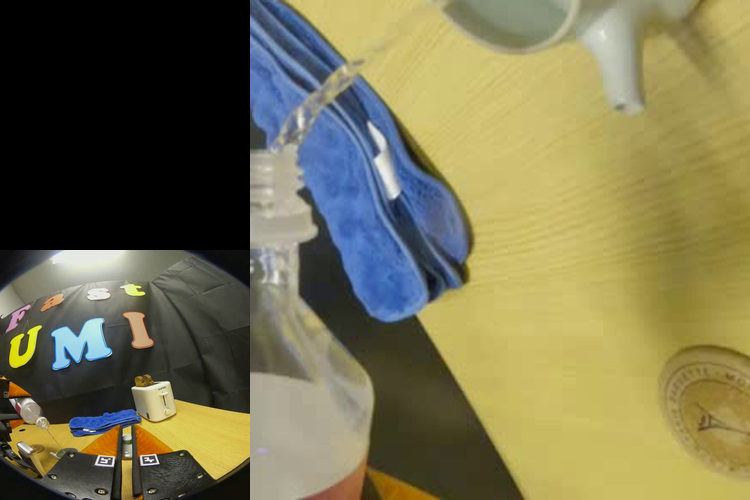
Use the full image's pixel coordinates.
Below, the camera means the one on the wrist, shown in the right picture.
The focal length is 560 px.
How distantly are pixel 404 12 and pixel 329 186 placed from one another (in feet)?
0.69

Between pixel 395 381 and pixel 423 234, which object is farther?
pixel 395 381

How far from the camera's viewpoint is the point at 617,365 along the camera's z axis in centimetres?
37.8

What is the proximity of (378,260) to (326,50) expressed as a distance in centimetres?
20.0

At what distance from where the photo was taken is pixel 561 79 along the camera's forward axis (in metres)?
0.26

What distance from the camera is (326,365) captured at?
99mm

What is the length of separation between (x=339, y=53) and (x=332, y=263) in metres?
0.25

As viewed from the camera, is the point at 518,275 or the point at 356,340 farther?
the point at 356,340

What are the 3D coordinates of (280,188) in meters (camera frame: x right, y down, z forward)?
(-0.040, -0.013, 0.093)

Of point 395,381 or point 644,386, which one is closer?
point 644,386

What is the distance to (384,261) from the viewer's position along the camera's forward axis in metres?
0.45

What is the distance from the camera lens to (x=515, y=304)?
1.444 feet

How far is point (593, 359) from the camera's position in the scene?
15.64 inches

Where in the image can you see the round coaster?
[730,411]

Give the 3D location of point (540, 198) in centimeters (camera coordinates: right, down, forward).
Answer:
(2.7, -3.4, 34.0)

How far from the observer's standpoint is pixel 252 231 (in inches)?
3.46

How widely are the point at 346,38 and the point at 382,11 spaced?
6.0 cm

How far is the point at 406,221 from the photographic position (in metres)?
0.41

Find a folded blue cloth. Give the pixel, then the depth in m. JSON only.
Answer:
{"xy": [332, 121], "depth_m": 0.395}
